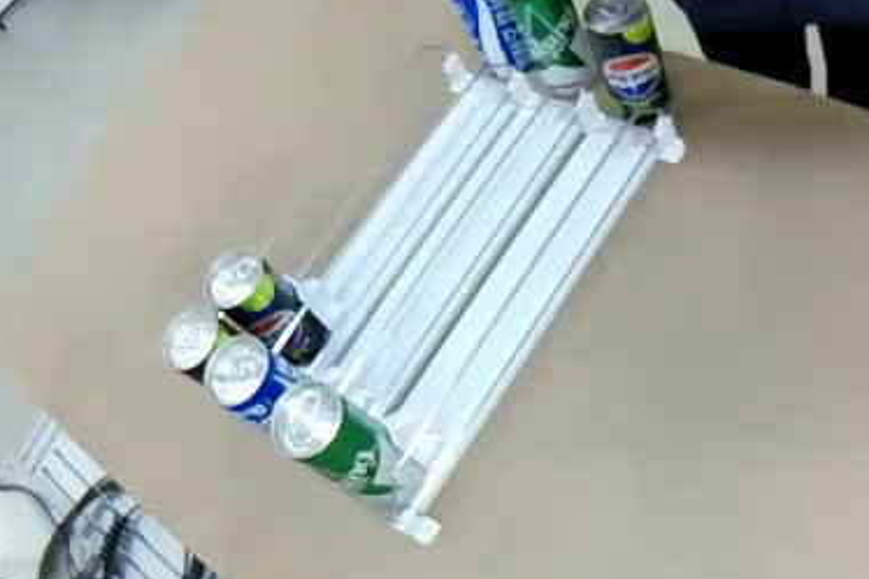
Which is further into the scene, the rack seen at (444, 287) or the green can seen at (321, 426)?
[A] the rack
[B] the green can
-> [A]
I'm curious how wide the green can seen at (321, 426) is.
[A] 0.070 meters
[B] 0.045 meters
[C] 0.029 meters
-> [B]
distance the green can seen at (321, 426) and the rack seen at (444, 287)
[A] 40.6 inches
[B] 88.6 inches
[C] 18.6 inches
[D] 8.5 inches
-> [D]
